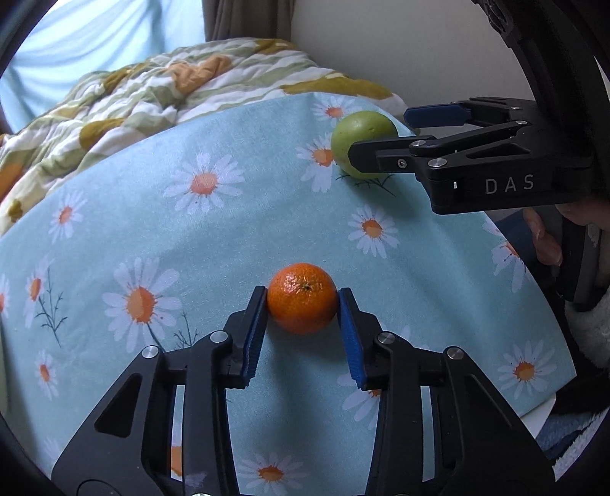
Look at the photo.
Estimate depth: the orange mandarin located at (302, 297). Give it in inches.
4.0 in.

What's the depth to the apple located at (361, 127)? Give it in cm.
14.5 cm.

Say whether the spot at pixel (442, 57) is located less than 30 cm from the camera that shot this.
Nope.

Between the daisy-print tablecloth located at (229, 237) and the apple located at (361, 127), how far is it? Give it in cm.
11.4 cm.

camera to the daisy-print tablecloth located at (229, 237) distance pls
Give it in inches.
5.7 in.

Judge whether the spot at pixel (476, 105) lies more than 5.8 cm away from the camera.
Yep.

